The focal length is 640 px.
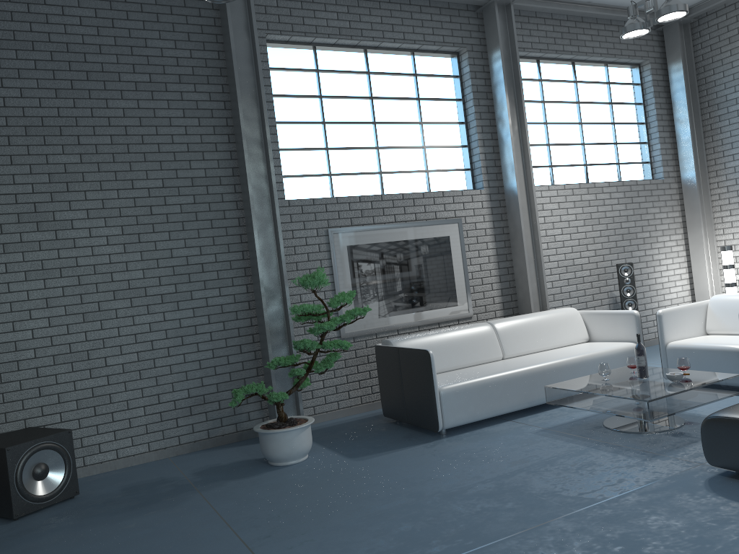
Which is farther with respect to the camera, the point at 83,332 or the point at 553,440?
the point at 83,332

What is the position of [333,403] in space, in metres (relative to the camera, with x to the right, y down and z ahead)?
(-0.32, 1.15, 5.79)

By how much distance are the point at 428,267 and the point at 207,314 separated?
220 centimetres

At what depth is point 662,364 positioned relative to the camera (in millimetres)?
5468

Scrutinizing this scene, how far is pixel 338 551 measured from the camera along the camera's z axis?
2965 mm

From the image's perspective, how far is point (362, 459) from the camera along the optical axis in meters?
4.41

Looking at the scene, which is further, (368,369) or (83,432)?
(368,369)

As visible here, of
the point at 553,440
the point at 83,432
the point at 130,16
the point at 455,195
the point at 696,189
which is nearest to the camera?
the point at 553,440

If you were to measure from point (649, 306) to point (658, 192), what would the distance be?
1416 mm

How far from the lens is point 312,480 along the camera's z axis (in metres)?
4.06

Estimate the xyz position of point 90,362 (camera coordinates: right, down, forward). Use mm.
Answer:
(-2133, 654, 4894)

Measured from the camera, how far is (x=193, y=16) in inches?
212

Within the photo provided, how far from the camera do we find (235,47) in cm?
532

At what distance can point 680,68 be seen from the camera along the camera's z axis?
307 inches

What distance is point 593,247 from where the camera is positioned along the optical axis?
24.1ft

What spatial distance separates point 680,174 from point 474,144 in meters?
3.14

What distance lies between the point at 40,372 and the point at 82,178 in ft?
4.91

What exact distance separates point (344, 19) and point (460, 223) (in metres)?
2.26

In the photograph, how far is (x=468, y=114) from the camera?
22.2ft

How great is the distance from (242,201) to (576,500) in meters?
3.60

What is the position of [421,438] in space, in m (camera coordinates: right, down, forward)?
(0.39, 1.20, 4.77)

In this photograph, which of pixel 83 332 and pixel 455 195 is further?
pixel 455 195

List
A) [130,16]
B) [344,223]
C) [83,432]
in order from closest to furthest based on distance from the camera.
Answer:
1. [83,432]
2. [130,16]
3. [344,223]
